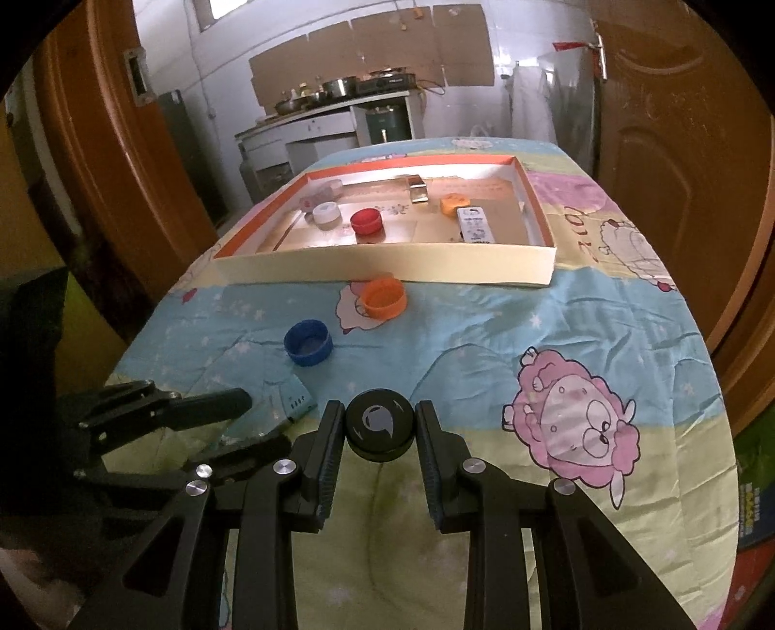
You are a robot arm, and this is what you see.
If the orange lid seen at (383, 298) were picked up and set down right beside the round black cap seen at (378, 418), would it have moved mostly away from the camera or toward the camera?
toward the camera
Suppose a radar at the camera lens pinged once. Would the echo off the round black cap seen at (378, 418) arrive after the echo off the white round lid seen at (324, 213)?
no
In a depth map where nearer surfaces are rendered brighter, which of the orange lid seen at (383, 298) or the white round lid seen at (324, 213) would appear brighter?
the orange lid
